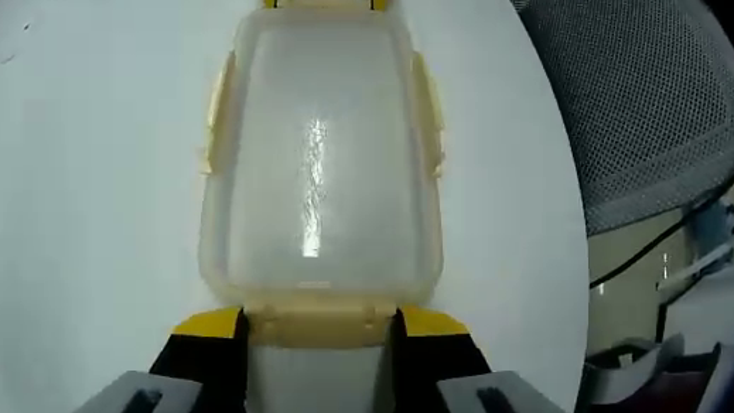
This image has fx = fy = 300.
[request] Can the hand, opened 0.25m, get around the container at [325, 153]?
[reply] Yes.
